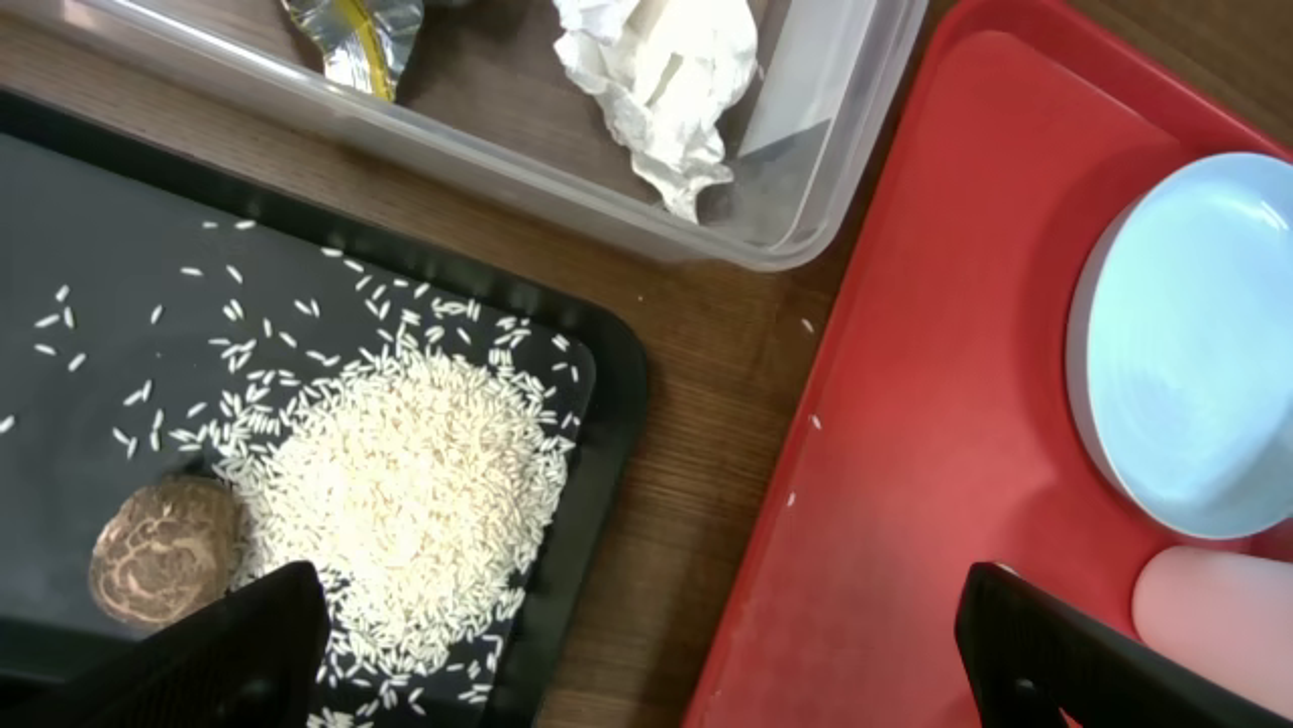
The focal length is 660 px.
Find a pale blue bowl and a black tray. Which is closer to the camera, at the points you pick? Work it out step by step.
Pale blue bowl: pixel (1182, 304), depth ≈ 32.5 cm
Black tray: pixel (51, 644), depth ≈ 21.2 cm
Compare the depths: 21.2 < 32.5
Closer to the camera: black tray
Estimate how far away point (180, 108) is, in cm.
21.4
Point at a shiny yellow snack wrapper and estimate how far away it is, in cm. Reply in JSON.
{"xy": [360, 31], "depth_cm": 20.7}
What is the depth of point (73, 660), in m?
0.213
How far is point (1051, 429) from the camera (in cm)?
31.1
